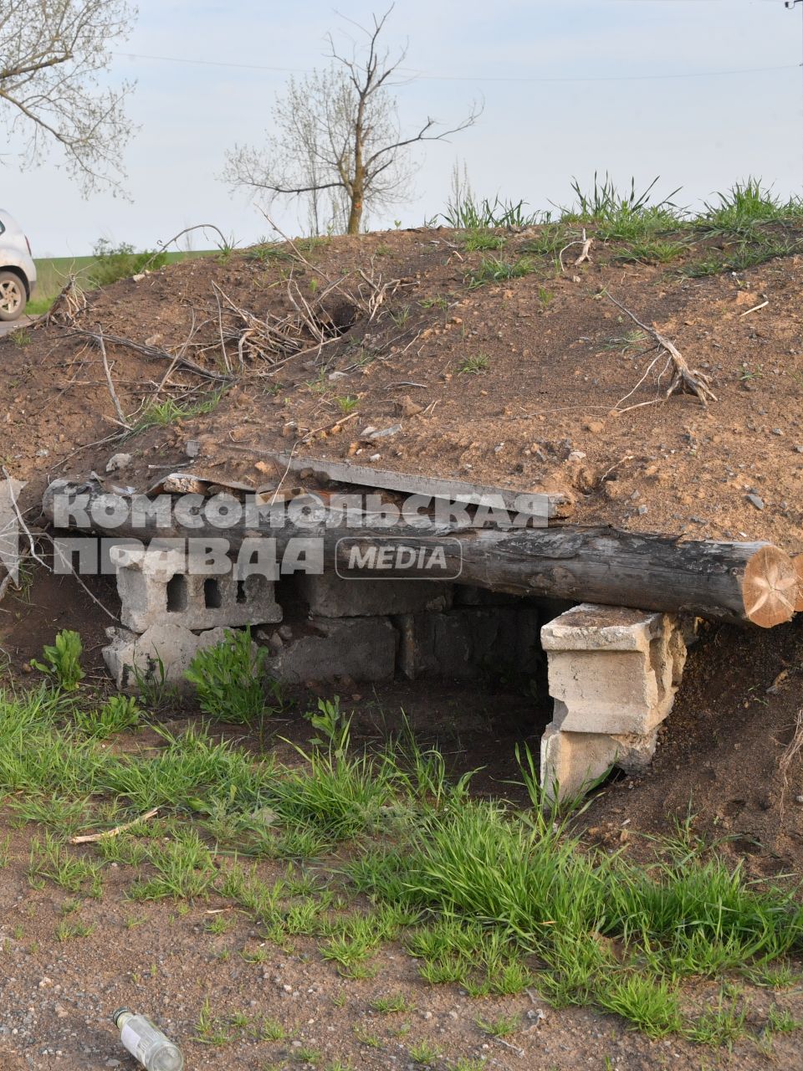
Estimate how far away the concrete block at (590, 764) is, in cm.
410.5
